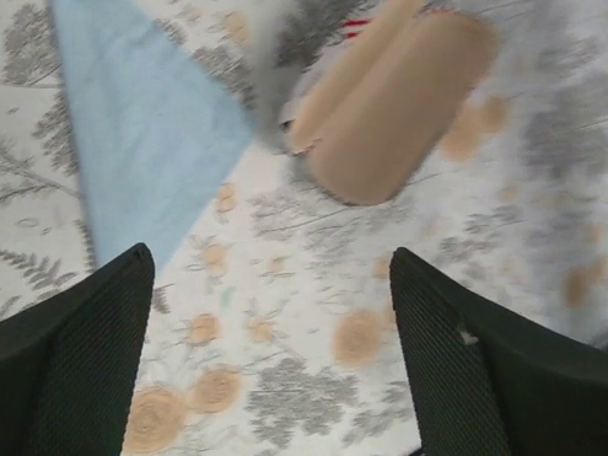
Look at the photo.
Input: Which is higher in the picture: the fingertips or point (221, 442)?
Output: the fingertips
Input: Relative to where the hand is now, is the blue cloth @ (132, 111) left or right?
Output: left
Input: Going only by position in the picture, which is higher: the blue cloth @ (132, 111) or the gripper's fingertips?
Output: the blue cloth @ (132, 111)
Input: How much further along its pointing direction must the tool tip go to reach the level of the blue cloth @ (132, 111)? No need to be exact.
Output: ~13 centimeters
